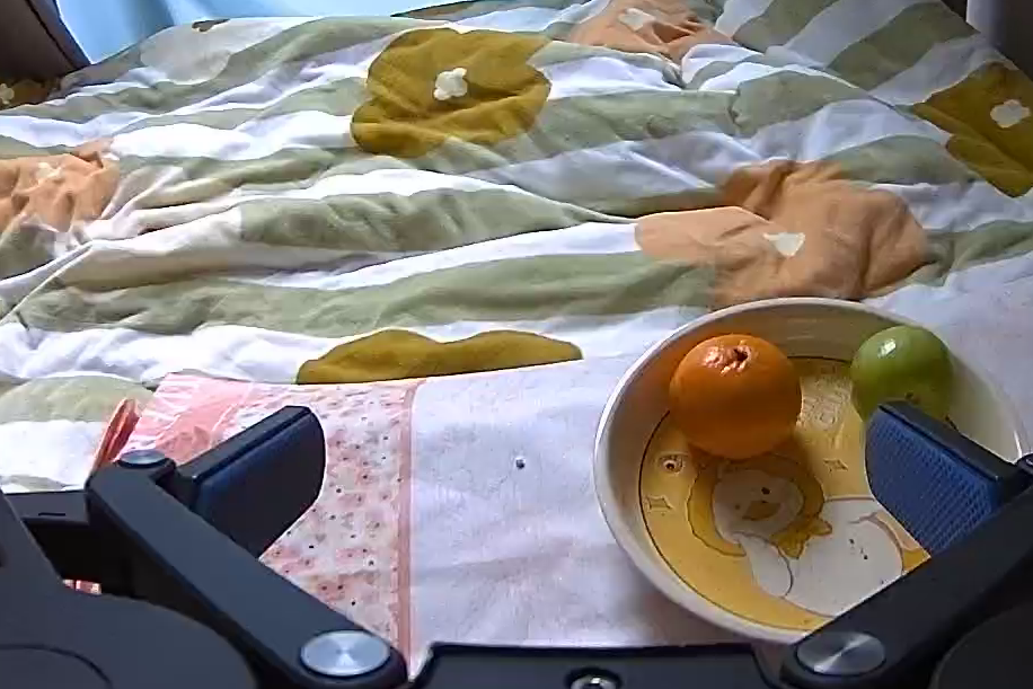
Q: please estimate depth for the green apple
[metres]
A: 0.371 metres
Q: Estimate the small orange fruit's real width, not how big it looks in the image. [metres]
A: 0.061 metres
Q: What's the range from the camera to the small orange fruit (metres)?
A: 0.367 metres
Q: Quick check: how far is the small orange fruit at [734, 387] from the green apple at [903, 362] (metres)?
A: 0.083 metres
